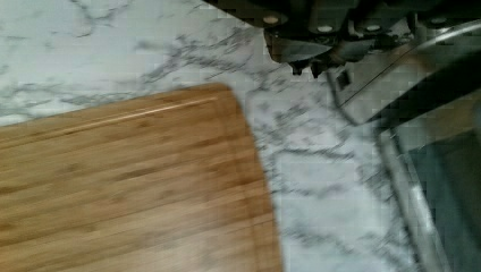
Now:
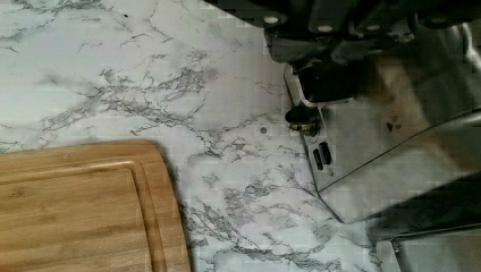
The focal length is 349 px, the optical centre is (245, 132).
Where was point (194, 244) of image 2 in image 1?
[258, 149]
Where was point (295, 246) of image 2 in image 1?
[324, 145]
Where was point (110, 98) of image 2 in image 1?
[187, 55]
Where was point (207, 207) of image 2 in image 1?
[264, 125]
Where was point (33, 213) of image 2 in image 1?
[156, 135]
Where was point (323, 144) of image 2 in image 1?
[344, 72]
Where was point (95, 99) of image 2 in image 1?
[177, 57]
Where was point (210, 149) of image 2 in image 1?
[260, 85]
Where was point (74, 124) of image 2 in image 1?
[165, 76]
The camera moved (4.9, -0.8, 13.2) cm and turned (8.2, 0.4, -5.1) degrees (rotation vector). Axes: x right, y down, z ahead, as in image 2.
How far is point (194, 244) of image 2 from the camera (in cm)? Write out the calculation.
Match in image 1: (258, 149)
Lens distortion: small
Without the rotation = (258, 149) rotated by (-8.2, -0.4, 5.1) degrees = (252, 201)
Disparity in x = 252 − 194 = 58 px
Pixels from centre = 252 − 245 = 7 px
Depth = (focal length × move right − pixels from centre × move ahead) ÷ disparity = (349 × 4.9 − 7 × 13.2) ÷ 58 = (1710.1 − 92.4) ÷ 58 = 1617.7 ÷ 58 = 27.9 cm
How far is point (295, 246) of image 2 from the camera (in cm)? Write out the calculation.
Match in image 1: (324, 145)
Lens distortion: small
Without the rotation = (324, 145) rotated by (-8.2, -0.4, 5.1) degrees = (319, 203)
Disparity in y = 203 − 246 = -43 px
Pixels from centre = 203 − 132 = 71 px
Depth = (focal length × move down − pixels from centre × move ahead) ÷ disparity = (349 × (-0.8) − 71 × 13.2) ÷ (-43) = (-279.2 − 937.2) ÷ (-43) = -1216.4 ÷ (-43) = 28.3 cm
